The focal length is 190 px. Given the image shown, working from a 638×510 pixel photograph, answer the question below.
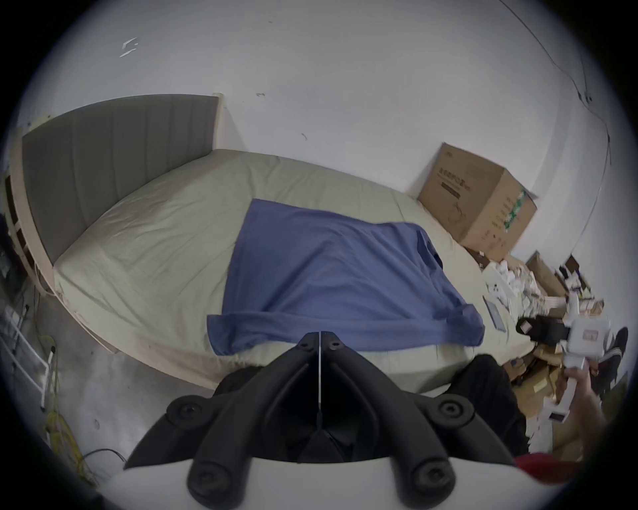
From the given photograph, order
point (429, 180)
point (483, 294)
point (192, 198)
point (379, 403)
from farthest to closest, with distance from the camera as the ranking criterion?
point (429, 180), point (483, 294), point (192, 198), point (379, 403)

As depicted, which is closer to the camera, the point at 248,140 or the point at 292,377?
the point at 292,377

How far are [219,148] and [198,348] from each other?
1.282 meters

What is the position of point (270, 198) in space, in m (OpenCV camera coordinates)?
(-0.160, -0.189, 0.589)

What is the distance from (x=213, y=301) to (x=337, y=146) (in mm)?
1148

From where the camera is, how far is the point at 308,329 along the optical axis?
278mm

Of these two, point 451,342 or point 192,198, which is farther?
point 192,198

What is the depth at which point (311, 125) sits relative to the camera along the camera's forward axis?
3.218 ft

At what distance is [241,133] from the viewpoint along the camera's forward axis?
983 millimetres

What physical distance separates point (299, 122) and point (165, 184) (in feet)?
2.762

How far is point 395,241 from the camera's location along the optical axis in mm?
556

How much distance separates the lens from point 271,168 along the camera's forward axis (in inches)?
33.36

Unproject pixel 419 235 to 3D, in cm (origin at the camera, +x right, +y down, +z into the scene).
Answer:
(35.0, -7.0, 59.5)

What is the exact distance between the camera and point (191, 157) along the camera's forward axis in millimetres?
754

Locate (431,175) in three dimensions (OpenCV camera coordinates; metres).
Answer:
(0.817, -0.586, 1.134)

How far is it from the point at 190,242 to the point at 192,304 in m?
0.165

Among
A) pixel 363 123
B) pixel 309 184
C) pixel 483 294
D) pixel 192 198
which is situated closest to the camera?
pixel 192 198

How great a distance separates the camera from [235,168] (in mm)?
752

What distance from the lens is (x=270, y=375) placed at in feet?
0.218

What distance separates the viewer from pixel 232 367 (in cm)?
22.0

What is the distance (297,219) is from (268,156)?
2.543 ft

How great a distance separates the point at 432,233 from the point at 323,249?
0.625 meters
